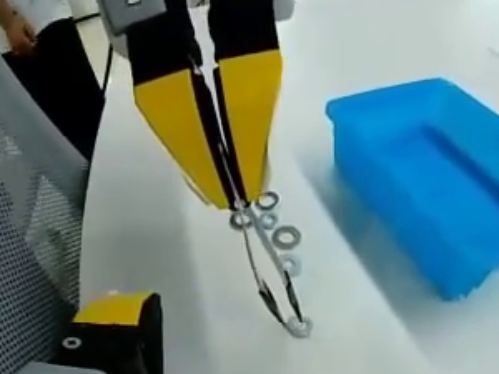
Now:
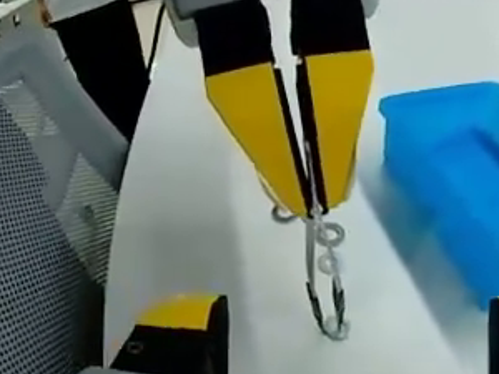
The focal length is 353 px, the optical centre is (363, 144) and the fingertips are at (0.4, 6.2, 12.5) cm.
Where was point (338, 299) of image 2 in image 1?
[292, 297]
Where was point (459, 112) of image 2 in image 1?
[407, 110]
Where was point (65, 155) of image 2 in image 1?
[29, 178]
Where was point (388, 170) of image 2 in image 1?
[339, 172]
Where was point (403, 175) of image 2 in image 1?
[353, 175]
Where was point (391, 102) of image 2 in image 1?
[338, 104]
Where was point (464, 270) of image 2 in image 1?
[418, 262]
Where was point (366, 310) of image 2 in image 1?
[325, 306]
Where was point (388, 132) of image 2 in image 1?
[336, 134]
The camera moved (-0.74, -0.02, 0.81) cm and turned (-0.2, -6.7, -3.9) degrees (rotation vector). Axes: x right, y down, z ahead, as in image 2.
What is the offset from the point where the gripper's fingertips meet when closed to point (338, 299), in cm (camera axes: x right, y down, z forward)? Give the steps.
Same point in image 1: (292, 297)
Lens distortion: large, but it mostly cancels out here
Corrected for the turn = (292, 297) rotated by (0.2, 6.7, 3.9) degrees = (324, 289)
Disparity in x = 324 - 338 = -14 px
Pixels from centre = 324 - 363 = -39 px
Depth = (focal length · move right - pixels from centre · move ahead) / disparity = (353 · (-0.74) - (-39) · 0.81) / (-14) = (-261.22 - (-31.59)) / (-14) = -229.63 / (-14) = 16.4 cm
Right of the camera ≈ -1.2 cm
Down from the camera ≈ 7.7 cm
Offset = (right, down, depth) - fingertips = (-1.2, 7.7, 16.4) - (0.4, 6.2, 12.5) = (-1.6, 1.5, 3.9) cm
Between the fingers? no
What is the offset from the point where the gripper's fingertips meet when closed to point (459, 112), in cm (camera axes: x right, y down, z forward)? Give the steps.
Same point in image 1: (407, 110)
Lens distortion: small
Corrected for the turn = (407, 110) rotated by (0.2, 6.7, 3.9) degrees = (452, 113)
Disparity in x = 452 - 459 = -7 px, too small to triangulate
Estimated depth ≈ 29.5 cm
Right of the camera ≈ 8.3 cm
Down from the camera ≈ -2.8 cm
Offset = (right, down, depth) - fingertips = (8.3, -2.8, 29.5) - (0.4, 6.2, 12.5) = (7.9, -9.0, 17.0) cm
Between the fingers? no
